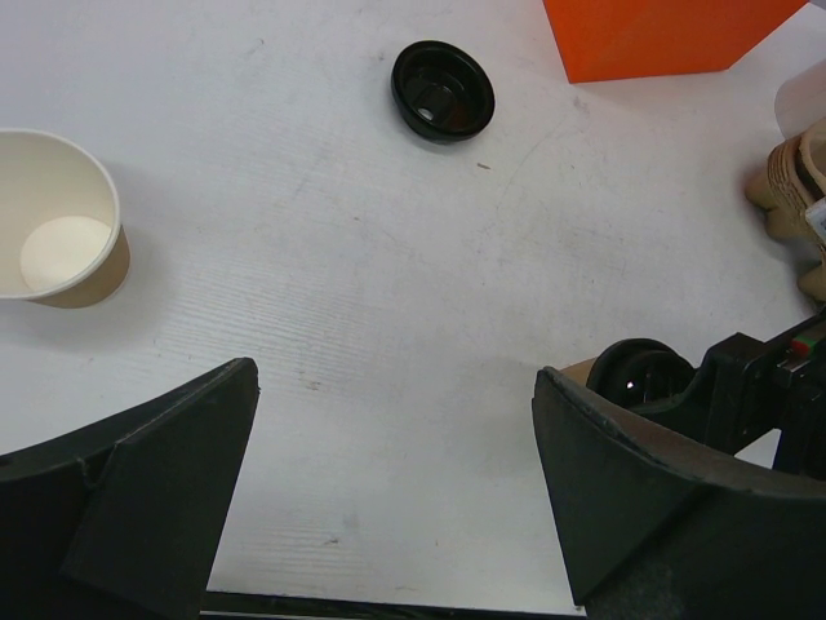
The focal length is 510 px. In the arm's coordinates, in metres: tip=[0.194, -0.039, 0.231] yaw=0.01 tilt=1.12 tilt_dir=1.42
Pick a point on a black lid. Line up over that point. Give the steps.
Black lid: at (443, 91)
Where the gripper would land: (311, 402)
Error right in the picture ~ 0.096 m
Error up in the picture ~ 0.260 m
Picture right, in the arm's axes = (cos(yaw), sin(yaw)) = (cos(0.01), sin(0.01)) = (1.000, 0.010)
Picture up, in the arm's axes = (-sin(yaw), cos(yaw)) = (-0.010, 1.000)
Move = error right * picture right + error up * picture up = 0.096 * (1.000, 0.010) + 0.260 * (-0.010, 1.000) = (0.093, 0.261) m
Target = tip + move = (0.194, -0.039) + (0.093, 0.261) = (0.287, 0.222) m
Distance to move = sqrt(0.093**2 + 0.261**2) = 0.277 m
Lined up already (within 0.02 m)? 0.277 >= 0.02, so no
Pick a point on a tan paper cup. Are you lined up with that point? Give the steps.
Tan paper cup: at (65, 248)
Where the gripper would land: (311, 402)
Error right in the picture ~ -0.164 m
Error up in the picture ~ 0.095 m
Picture right, in the arm's axes = (cos(yaw), sin(yaw)) = (cos(0.01), sin(0.01)) = (1.000, 0.010)
Picture up, in the arm's axes = (-sin(yaw), cos(yaw)) = (-0.010, 1.000)
Move = error right * picture right + error up * picture up = -0.164 * (1.000, 0.010) + 0.095 * (-0.010, 1.000) = (-0.165, 0.093) m
Target = tip + move = (0.194, -0.039) + (-0.165, 0.093) = (0.029, 0.054) m
Distance to move = sqrt((-0.165)**2 + 0.093**2) = 0.189 m
Lined up (within 0.02 m)? 0.189 >= 0.02, so no
